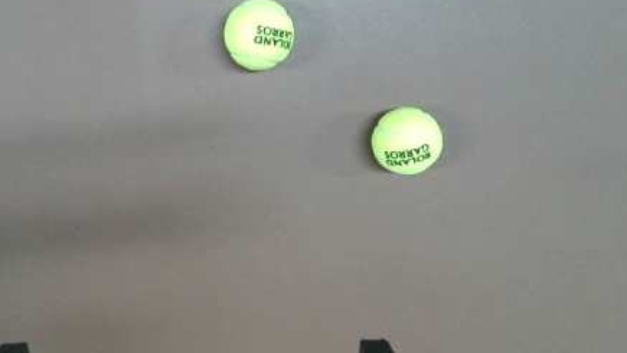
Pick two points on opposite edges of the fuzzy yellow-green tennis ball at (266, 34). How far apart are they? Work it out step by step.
Physical size ≈ 6.6 cm
Edges: (224, 34), (293, 34)
Size in the image = 293 − 224 = 69 px
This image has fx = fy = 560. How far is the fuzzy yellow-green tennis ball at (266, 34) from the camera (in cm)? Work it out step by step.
Distance = focal length × physical size / size in the image = 560 × 6.6 / 69 = 53.6 cm
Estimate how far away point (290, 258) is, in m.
0.624
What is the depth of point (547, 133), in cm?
59.5
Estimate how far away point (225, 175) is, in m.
0.607
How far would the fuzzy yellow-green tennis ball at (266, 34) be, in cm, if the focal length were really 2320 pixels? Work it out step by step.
Distance = focal length × physical size / size in the image = 2320 × 6.6 / 69 = 221.9 cm
